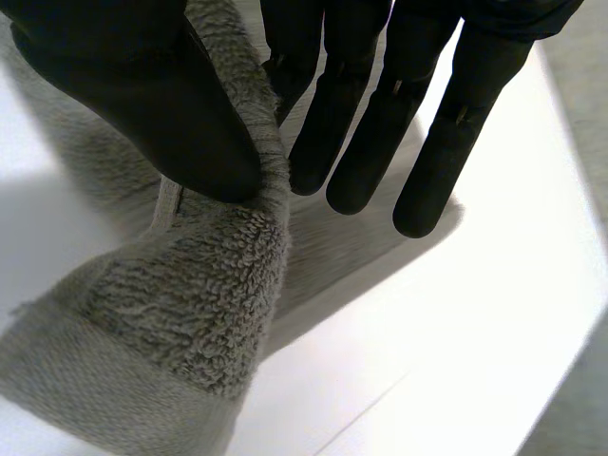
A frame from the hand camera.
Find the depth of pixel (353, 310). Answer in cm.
26.0
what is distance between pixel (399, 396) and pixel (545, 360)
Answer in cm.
21.4
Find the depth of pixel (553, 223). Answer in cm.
43.5
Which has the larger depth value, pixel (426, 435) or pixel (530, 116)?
pixel (530, 116)
